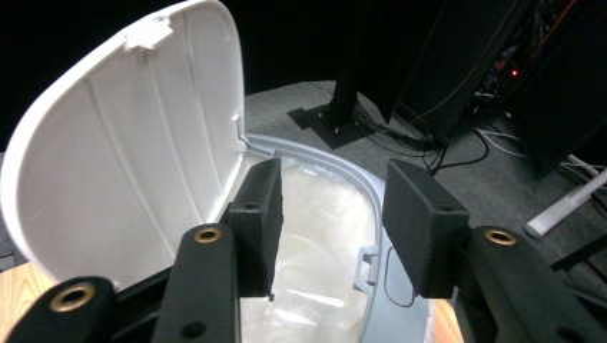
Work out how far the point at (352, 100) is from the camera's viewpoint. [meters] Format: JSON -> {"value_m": 1.524}
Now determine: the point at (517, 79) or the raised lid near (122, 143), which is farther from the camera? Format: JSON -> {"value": "point at (517, 79)"}
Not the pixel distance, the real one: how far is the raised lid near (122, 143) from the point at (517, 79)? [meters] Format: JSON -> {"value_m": 1.970}
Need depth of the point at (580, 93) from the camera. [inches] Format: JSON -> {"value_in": 49.4}
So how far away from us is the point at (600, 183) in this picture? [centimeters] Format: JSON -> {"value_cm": 133.5}
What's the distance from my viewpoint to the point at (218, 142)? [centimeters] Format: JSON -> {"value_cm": 22.8}
